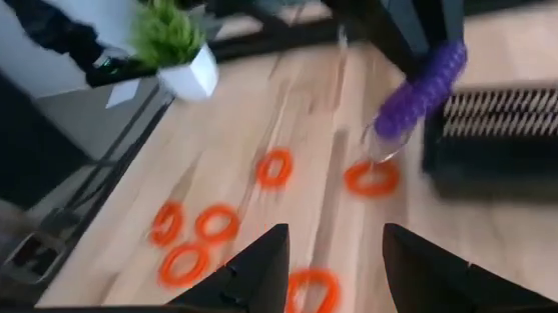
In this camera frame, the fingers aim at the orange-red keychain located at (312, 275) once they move down.
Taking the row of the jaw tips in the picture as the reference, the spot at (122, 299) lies below it.
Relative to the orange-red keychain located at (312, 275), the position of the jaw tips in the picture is higher.
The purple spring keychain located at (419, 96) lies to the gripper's right.
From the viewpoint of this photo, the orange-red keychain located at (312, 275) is 11.6 inches away.
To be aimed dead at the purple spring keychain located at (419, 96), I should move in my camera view up.
